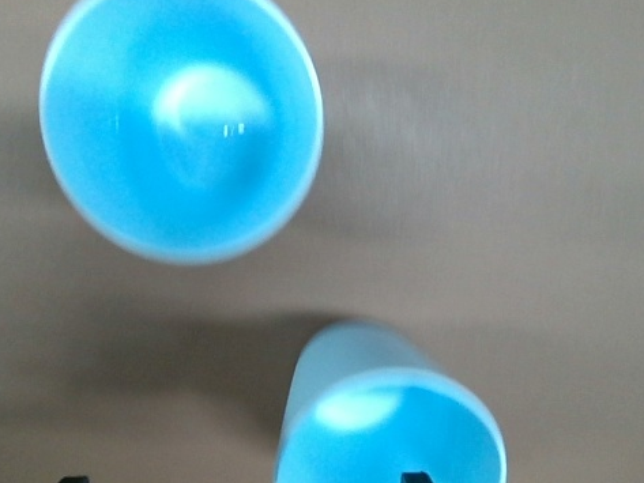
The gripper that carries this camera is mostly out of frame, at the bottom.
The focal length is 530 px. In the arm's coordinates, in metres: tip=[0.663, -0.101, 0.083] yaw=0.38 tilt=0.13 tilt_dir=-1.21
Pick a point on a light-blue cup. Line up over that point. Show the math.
Light-blue cup: pixel (184, 117)
Going straight down, the gripper lands at: (258, 363)
Offset right in the image ≈ -0.031 m
Offset up in the image ≈ 0.115 m
Image right, in the arm's axes = (cos(yaw), sin(yaw)) = (cos(0.38), sin(0.38)) = (0.929, 0.371)
Image up, in the arm's axes = (-sin(yaw), cos(yaw)) = (-0.371, 0.929)
Move = offset right * image right + offset up * image up = -0.031 * (0.929, 0.371) + 0.115 * (-0.371, 0.929) = (-0.071, 0.095) m
Goal = tip + move = (0.663, -0.101) + (-0.071, 0.095) = (0.592, -0.006) m
Distance to move = sqrt((-0.071)^2 + 0.095^2) = 0.119 m
Lined up before the move (within 0.02 m)? 0.119 >= 0.02, so no
